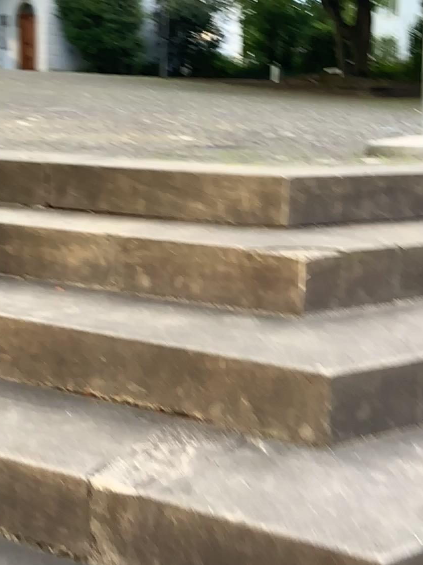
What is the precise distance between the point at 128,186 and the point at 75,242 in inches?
13.0

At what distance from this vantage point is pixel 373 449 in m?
1.44

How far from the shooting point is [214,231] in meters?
2.14

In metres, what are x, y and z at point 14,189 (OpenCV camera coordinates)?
(-0.62, -0.29, 2.54)

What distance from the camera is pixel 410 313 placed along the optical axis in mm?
1817

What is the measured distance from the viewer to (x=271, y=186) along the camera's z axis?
7.55 ft

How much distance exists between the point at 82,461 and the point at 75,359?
36 cm

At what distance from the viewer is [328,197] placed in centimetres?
234

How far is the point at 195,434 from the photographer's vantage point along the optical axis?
155 cm

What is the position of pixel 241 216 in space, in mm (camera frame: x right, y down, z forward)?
(83, -187, 2264)

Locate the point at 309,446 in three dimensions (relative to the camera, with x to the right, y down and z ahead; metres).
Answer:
(0.18, 0.30, 1.52)

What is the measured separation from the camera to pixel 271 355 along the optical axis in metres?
1.61

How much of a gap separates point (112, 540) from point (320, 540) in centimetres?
37

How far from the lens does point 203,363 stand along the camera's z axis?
162cm

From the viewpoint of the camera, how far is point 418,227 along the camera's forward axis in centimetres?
234
